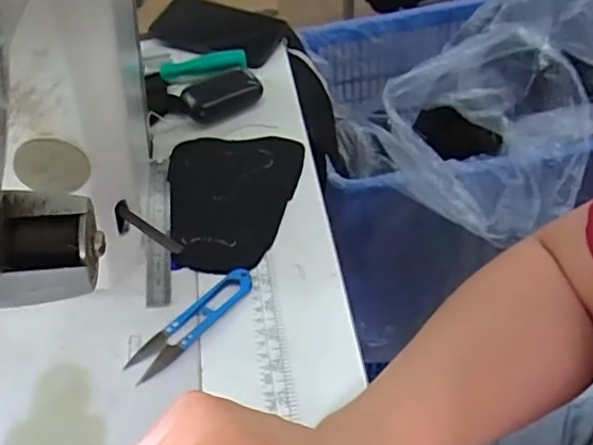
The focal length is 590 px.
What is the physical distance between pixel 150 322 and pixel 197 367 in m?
0.05

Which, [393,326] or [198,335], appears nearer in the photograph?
[198,335]

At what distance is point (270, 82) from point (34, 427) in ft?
1.37

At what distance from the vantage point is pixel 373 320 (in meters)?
0.95

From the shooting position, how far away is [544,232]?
39.3 cm

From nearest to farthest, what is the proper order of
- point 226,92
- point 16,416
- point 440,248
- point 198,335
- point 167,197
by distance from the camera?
point 16,416, point 198,335, point 167,197, point 226,92, point 440,248

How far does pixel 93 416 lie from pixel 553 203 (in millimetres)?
562

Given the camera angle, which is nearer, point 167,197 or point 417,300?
point 167,197

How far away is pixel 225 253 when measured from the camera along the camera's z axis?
0.49 metres

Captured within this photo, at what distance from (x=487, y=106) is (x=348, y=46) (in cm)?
41.4

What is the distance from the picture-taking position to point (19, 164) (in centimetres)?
35.5

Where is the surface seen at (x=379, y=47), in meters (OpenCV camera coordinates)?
(0.168, -0.360, 1.233)

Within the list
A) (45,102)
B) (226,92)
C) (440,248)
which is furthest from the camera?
(440,248)

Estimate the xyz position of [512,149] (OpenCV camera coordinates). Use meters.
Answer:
(0.284, -0.098, 0.823)

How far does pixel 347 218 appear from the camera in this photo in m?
0.84

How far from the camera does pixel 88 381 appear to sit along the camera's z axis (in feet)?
1.35

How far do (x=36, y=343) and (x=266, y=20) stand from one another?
18.74 inches

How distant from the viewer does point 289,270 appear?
0.49 metres

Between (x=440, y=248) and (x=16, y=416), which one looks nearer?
(x=16, y=416)

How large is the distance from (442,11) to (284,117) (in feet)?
2.39

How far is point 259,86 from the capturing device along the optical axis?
0.64 metres

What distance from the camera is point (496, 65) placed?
2.983 ft

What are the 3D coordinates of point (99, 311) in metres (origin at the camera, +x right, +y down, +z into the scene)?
(-0.153, 0.069, 0.448)
